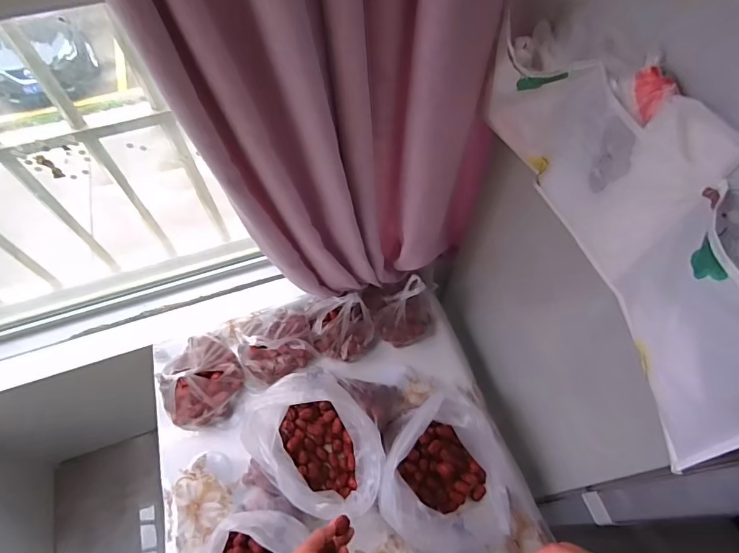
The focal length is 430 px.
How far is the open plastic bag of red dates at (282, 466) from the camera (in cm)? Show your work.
Edge pixels: (264, 390), (369, 509)
True size ≈ 27.1 cm
Size in the image = √((369 - 264)² + (509 - 390)²) = 159 px
Distance from the camera = focal length × true size / size in the image = 430 × 27.1 / 159 = 73.3 cm
